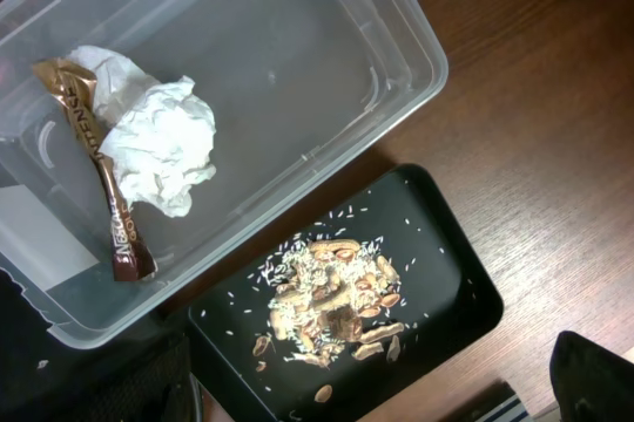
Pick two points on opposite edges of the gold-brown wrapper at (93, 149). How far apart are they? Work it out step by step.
True size ≈ 17.3 cm
Edge pixels: (58, 58), (144, 277)
Size in pixels = √((144 − 58)² + (277 − 58)²) = 235 px
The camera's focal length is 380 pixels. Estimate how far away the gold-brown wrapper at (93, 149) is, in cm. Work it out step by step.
Distance = focal length × true size ÷ size in pixels = 380 × 17.3 ÷ 235 = 28.0 cm
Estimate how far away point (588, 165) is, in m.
0.405
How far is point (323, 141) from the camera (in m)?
0.352
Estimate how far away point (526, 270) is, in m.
0.412
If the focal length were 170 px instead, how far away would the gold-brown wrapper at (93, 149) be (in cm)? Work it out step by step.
Distance = focal length × true size ÷ size in pixels = 170 × 17.3 ÷ 235 = 12.5 cm
